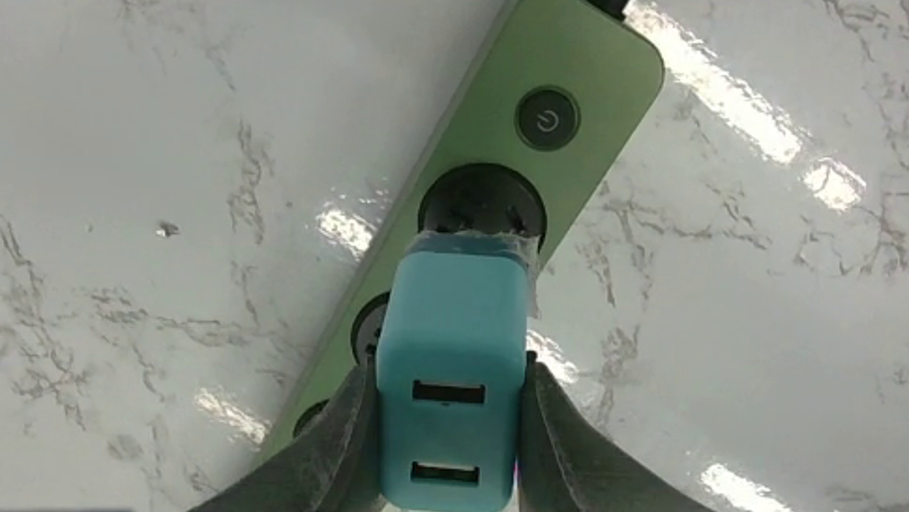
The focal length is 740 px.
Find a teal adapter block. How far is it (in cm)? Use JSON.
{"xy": [454, 346], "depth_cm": 12.6}
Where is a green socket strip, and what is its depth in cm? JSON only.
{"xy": [563, 83], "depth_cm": 19.4}
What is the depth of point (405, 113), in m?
0.227
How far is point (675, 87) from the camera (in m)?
0.223
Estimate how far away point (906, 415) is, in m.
0.270
